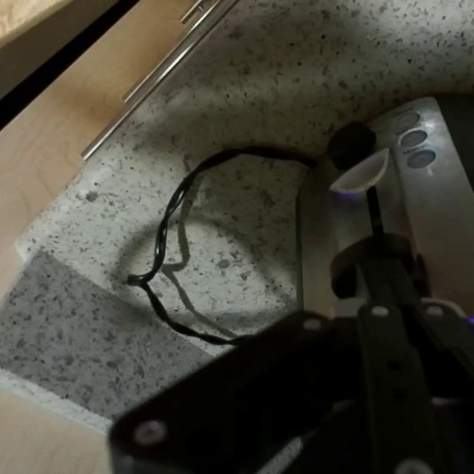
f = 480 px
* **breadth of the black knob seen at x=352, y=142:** 0.028 m.
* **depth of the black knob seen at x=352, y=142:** 0.266 m.
